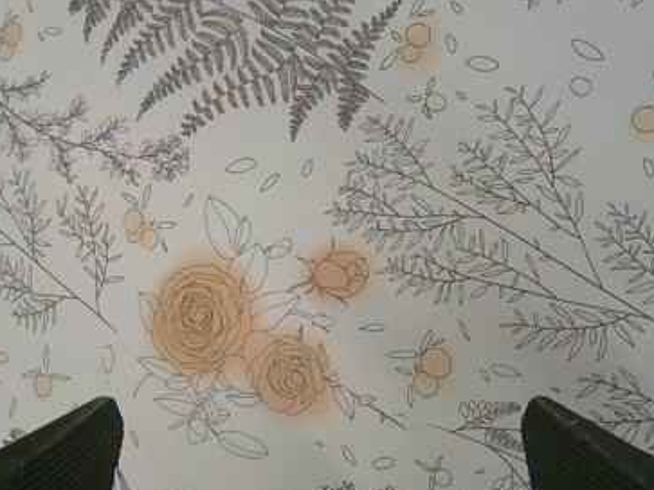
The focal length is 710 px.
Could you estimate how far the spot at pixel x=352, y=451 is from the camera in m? Approximately 0.232 m
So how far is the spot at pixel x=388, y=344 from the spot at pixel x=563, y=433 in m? Approximately 0.113 m
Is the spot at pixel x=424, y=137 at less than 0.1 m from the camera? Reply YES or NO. NO
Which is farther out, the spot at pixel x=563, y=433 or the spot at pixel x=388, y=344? The spot at pixel x=388, y=344
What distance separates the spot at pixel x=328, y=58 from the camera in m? Approximately 0.256 m
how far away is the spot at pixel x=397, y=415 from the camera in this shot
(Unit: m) Approximately 0.229 m
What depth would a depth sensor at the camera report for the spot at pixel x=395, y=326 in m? Approximately 0.233 m
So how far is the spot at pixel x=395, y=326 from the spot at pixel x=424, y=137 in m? Approximately 0.063 m
